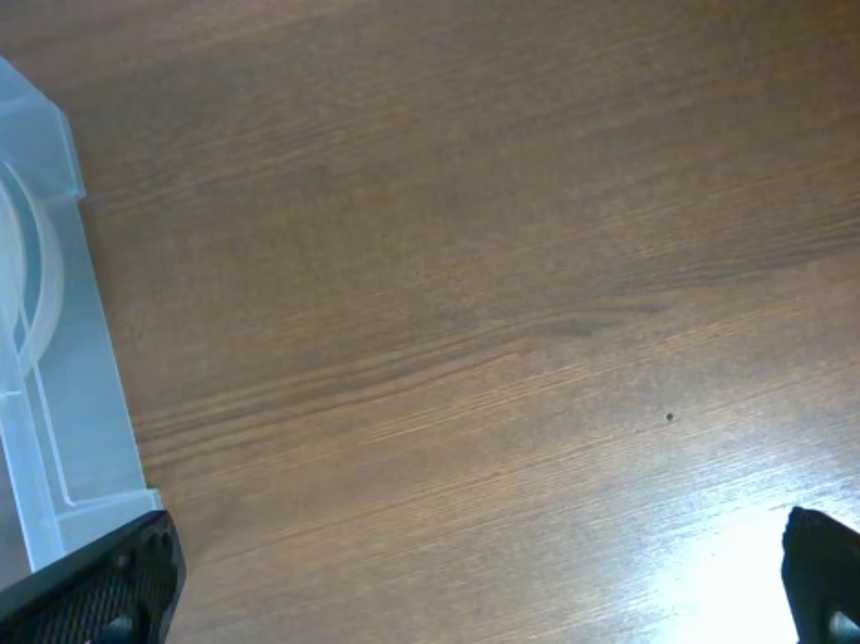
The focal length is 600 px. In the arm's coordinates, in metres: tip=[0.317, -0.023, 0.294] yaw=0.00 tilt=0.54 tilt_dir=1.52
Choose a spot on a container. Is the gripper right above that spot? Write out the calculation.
Container: at (17, 478)
Going straight down, the gripper lands at: (455, 431)
Offset right in the picture ≈ -0.192 m
Offset up in the picture ≈ -0.014 m
Picture right, in the arm's axes = (cos(yaw), sin(yaw)) = (cos(0.00), sin(0.00)) = (1.000, 0.000)
Picture up, in the arm's axes = (-sin(yaw), cos(yaw)) = (0.000, 1.000)
Move = offset right × picture right + offset up × picture up = -0.192 × (1.000, 0.000) + (-0.014) × (0.000, 1.000) = (-0.192, -0.014) m
Goal = tip + move = (0.317, -0.023) + (-0.192, -0.014) = (0.125, -0.037) m
Distance to move = √((-0.192)² + (-0.014)²) = 0.193 m
Lined up (within 0.02 m)? 0.193 ≥ 0.02, so no
